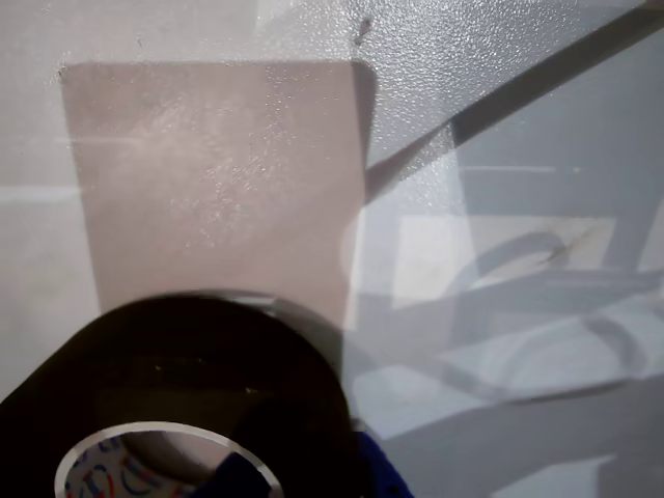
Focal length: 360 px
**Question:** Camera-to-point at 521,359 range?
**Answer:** 85 millimetres

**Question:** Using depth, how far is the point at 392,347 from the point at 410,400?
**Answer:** 18 millimetres

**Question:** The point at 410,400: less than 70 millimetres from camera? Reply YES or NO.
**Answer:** NO

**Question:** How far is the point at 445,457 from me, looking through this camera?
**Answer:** 101 millimetres

